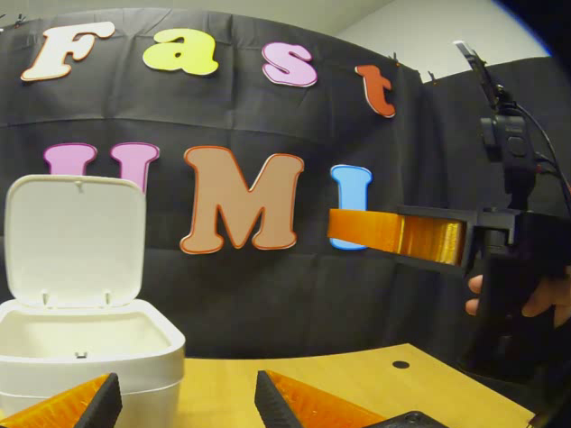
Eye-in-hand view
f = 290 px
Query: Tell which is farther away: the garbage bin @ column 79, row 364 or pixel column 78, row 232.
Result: pixel column 78, row 232
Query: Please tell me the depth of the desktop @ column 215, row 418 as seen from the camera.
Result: 39.3 cm
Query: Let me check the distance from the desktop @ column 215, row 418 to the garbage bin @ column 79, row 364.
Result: 38.9 cm
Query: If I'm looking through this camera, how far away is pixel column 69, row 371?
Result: 13.9 cm
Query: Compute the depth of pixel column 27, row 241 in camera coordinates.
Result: 24.2 cm
